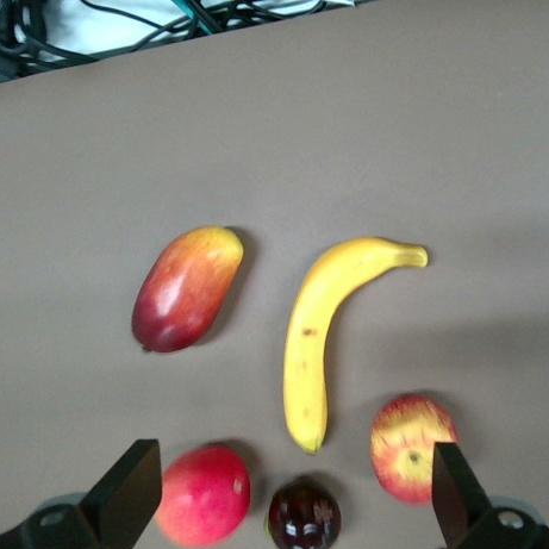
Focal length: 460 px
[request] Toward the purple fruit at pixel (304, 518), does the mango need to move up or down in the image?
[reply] Down
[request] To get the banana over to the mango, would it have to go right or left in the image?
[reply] Left
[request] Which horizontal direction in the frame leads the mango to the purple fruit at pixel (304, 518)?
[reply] Right
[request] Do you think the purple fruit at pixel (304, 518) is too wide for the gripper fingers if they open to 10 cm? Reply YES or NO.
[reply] NO
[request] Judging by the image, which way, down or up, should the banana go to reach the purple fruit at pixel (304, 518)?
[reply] Down
